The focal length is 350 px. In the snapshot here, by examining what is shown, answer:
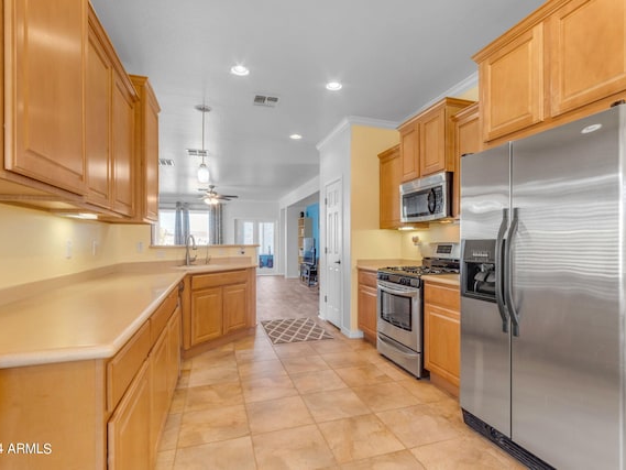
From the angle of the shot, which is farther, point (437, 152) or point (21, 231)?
point (437, 152)

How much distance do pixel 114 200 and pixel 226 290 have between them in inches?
77.7

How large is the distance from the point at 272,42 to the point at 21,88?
6.58 ft

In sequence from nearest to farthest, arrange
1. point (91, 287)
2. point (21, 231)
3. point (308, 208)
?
1. point (21, 231)
2. point (91, 287)
3. point (308, 208)

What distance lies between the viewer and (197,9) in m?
2.32

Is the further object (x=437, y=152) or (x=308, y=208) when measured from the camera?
(x=308, y=208)

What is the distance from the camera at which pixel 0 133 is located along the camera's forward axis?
3.35ft

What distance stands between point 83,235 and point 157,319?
123 cm

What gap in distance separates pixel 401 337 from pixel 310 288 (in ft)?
18.3

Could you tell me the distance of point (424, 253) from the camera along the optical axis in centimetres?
390

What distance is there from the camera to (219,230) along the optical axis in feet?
37.4

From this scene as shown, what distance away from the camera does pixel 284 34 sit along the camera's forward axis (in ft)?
8.49

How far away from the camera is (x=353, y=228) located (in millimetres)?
4251

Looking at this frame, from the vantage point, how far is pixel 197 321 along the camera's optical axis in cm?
357

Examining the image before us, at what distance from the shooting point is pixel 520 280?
1.76 metres

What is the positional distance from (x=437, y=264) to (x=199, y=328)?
8.35 feet

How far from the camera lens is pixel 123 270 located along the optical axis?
355 centimetres

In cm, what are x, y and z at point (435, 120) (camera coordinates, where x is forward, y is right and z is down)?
(317, 114, -106)

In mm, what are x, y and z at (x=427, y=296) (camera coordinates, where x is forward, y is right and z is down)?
(2876, 967, 519)

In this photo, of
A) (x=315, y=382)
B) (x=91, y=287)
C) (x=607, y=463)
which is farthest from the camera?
(x=315, y=382)

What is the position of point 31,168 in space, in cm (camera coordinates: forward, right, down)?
(114, -90, -21)

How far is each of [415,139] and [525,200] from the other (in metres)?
1.87

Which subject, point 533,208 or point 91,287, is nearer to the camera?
point 533,208
